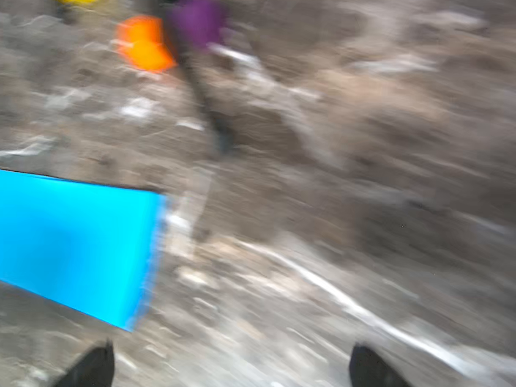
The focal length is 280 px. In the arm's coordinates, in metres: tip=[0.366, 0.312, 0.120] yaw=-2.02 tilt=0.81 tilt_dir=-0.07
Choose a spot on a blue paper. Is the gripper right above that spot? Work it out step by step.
Blue paper: at (62, 238)
Going straight down, the gripper lands at: (288, 317)
Error right in the image ≈ -0.212 m
Error up in the image ≈ 0.057 m
Image right, in the arm's axes = (cos(yaw), sin(yaw)) = (cos(-2.02), sin(-2.02)) = (-0.434, -0.901)
Image up, in the arm's axes = (-sin(yaw), cos(yaw)) = (0.901, -0.434)
Move = error right × image right + error up × image up = -0.212 × (-0.434, -0.901) + 0.057 × (0.901, -0.434) = (0.143, 0.166) m
New position = tip + move = (0.366, 0.312) + (0.143, 0.166) = (0.509, 0.478) m
Length of the move = √(0.143² + 0.166²) = 0.219 m
Lined up (within 0.02 m)? 0.219 ≥ 0.02, so no
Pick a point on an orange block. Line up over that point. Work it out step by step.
Orange block: at (141, 46)
Going straight down, the gripper lands at: (288, 317)
Error right in the image ≈ -0.112 m
Error up in the image ≈ 0.208 m
Image right, in the arm's axes = (cos(yaw), sin(yaw)) = (cos(-2.02), sin(-2.02)) = (-0.434, -0.901)
Image up, in the arm's axes = (-sin(yaw), cos(yaw)) = (0.901, -0.434)
Move = error right × image right + error up × image up = -0.112 × (-0.434, -0.901) + 0.208 × (0.901, -0.434) = (0.236, 0.011) m
New position = tip + move = (0.366, 0.312) + (0.236, 0.011) = (0.602, 0.323) m
Length of the move = √(0.236² + 0.011²) = 0.236 m
Lined up to begin with (within 0.02 m)? 0.236 ≥ 0.02, so no
